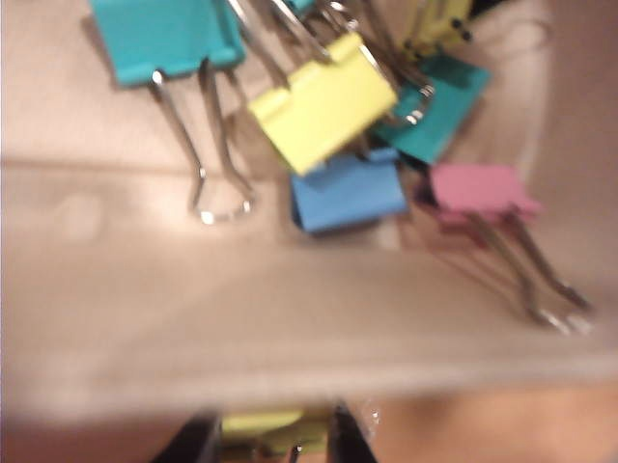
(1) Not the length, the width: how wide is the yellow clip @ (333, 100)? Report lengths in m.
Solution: Approximately 0.017 m
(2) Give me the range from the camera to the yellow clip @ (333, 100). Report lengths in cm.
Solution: Approximately 8.9 cm
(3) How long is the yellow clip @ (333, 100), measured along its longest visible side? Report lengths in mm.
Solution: Approximately 27 mm
